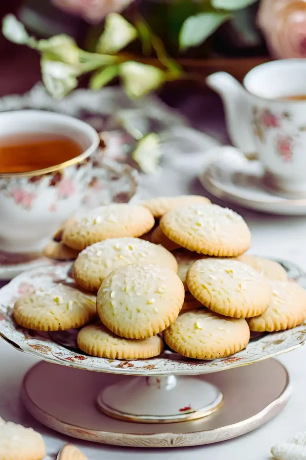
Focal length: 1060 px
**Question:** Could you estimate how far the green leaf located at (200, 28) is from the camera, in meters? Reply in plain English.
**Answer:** The range from the camera to the green leaf located at (200, 28) is 1.016 m.

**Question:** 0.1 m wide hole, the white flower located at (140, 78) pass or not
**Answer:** Yes.

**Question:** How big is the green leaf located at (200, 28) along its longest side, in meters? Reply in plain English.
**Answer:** Tip to tip, the green leaf located at (200, 28) measures about 0.054 m.

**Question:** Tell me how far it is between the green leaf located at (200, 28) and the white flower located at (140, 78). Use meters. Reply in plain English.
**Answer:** The distance of the green leaf located at (200, 28) from the white flower located at (140, 78) is about 0.076 m.

